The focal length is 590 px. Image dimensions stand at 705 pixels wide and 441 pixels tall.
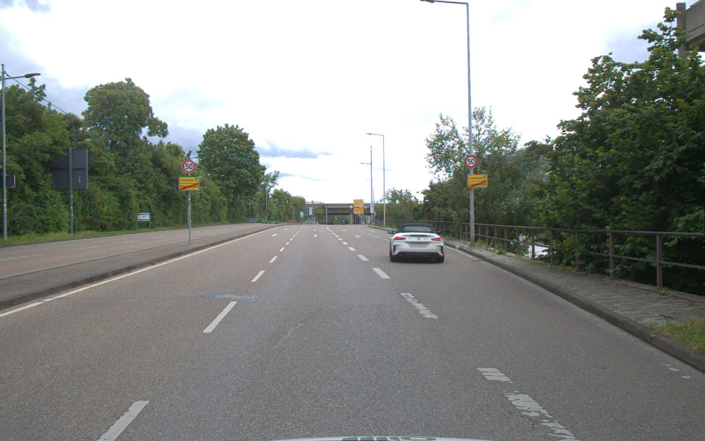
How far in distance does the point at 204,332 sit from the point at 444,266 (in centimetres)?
1206

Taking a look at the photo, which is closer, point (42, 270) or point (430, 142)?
point (42, 270)

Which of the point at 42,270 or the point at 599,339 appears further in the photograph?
the point at 42,270

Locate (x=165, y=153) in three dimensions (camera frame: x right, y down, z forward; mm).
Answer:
(-18581, -5845, 57094)

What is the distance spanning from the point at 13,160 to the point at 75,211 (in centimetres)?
950

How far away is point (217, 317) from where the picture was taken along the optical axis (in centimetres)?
882

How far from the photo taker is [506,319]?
9061 millimetres

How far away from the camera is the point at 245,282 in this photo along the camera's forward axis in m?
13.6

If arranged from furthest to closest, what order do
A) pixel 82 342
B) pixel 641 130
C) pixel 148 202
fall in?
pixel 148 202, pixel 641 130, pixel 82 342

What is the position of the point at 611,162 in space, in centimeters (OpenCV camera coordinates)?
(587, -119, 1373)

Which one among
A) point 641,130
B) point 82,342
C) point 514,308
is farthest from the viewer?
point 641,130

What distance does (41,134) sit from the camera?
3571 centimetres

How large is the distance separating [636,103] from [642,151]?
69.6 inches

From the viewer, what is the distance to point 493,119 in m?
39.9

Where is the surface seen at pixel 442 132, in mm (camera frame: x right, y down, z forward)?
(5418, -5187, 38231)

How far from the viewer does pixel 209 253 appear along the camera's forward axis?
2346 centimetres

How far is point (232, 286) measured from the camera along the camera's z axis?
502 inches

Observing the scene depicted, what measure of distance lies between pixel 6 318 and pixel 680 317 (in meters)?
9.57

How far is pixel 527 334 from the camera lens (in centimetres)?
802

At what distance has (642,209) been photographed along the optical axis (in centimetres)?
1284

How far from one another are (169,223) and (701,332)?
196ft

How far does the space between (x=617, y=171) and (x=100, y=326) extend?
11.0 meters
